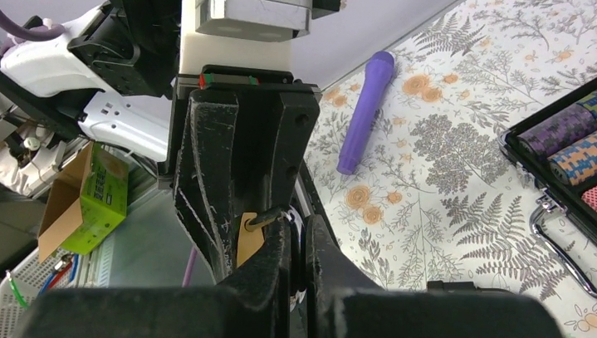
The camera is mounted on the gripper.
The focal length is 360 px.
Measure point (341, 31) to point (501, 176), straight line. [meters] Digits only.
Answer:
0.444
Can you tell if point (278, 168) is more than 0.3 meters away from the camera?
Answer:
no
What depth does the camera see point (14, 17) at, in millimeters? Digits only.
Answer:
575
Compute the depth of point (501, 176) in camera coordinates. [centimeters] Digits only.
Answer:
43.8
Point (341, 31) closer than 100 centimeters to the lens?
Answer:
yes
